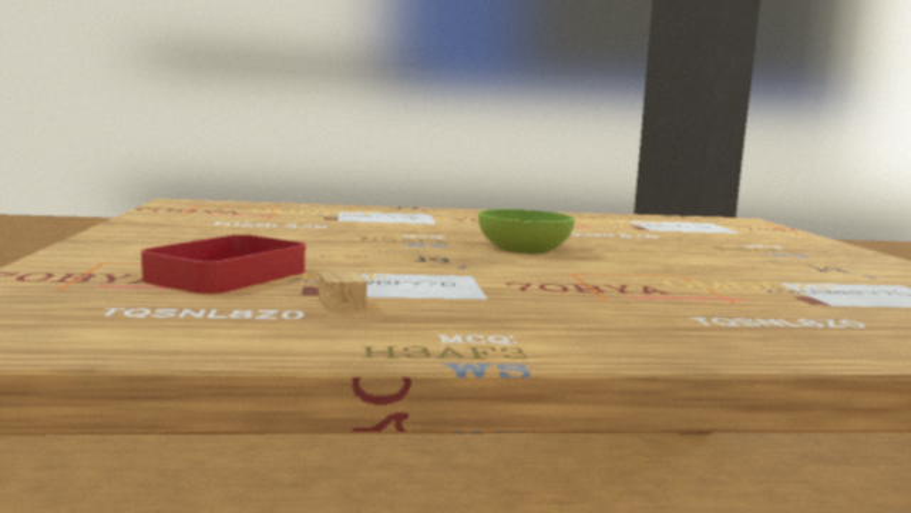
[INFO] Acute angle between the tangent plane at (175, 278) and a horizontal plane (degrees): 90
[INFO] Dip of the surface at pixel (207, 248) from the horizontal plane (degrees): 90
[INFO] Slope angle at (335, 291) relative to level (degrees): 90
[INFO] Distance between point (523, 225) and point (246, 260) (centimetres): 24.4
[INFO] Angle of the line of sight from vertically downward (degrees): 80
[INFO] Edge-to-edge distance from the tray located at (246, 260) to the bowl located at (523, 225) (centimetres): 17.4
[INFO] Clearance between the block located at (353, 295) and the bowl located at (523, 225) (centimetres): 20.4
